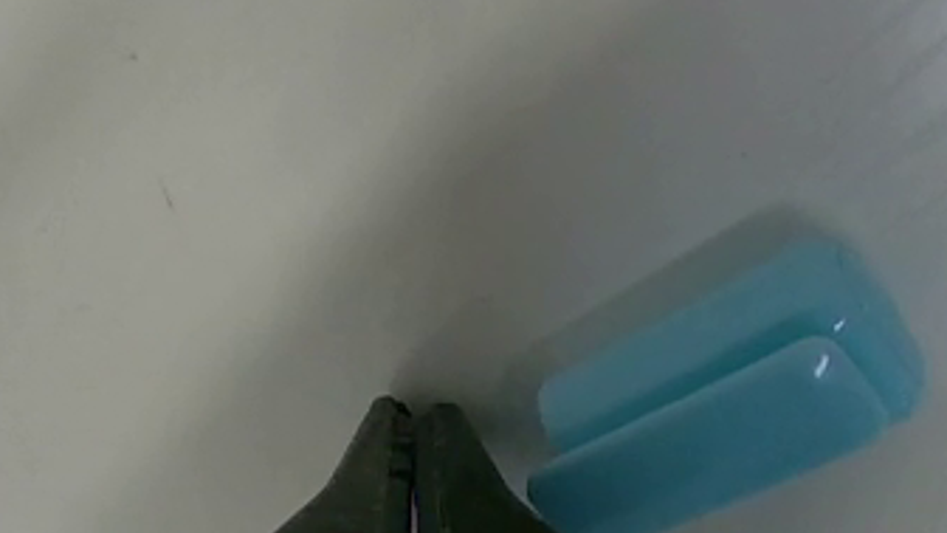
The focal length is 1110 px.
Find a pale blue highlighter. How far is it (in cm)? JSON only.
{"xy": [782, 370], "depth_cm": 11.3}
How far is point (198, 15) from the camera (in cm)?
12.8
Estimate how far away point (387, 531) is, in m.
0.097
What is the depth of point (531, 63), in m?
0.121
